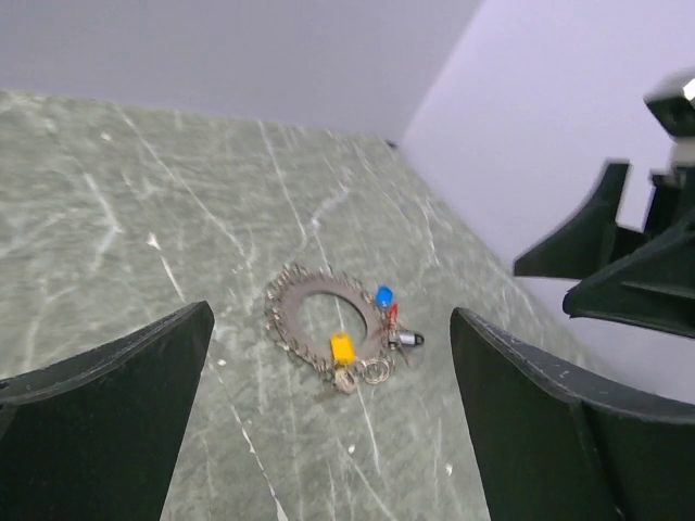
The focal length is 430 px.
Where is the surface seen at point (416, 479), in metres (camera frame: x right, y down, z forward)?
(0.066, 0.201, 0.394)

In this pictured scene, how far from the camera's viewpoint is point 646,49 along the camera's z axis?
64.9cm

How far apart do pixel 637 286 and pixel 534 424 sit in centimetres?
20.6

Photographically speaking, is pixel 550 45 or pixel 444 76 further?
pixel 444 76

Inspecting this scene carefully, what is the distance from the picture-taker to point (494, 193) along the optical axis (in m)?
0.853

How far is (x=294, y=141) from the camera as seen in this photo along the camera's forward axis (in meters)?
0.775

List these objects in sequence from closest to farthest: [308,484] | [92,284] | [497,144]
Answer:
1. [308,484]
2. [92,284]
3. [497,144]

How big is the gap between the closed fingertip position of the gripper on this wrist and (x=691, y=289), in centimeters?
21.9

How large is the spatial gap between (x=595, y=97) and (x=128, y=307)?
764 mm

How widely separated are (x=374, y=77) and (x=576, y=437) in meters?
0.866

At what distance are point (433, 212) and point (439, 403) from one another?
1.439 feet

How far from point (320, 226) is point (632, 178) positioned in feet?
1.678

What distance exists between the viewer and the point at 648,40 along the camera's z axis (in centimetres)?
64.7

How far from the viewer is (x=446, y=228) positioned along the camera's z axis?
2.619ft

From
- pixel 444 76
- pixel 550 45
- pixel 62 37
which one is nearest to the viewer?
pixel 62 37

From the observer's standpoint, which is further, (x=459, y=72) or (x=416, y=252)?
(x=459, y=72)

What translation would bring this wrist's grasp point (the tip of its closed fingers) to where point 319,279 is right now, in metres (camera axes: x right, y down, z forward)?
(-0.027, 0.003, 0.385)

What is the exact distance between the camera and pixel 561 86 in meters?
0.740

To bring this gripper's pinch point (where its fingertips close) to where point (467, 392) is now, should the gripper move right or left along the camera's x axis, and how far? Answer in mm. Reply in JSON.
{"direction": "right", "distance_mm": 43}

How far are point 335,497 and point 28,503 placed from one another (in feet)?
1.053

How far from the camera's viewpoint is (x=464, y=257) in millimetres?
748

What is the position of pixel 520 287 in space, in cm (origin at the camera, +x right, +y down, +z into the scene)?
(31.5, 4.3, 76.4)

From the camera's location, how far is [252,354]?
0.411m

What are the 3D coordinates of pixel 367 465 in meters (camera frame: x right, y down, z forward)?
(0.019, 0.182, 0.381)

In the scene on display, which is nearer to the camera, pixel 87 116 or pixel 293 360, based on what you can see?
pixel 293 360

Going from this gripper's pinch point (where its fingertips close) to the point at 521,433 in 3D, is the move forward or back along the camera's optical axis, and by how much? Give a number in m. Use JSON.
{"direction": "back", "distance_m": 0.060}

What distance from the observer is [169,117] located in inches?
25.46
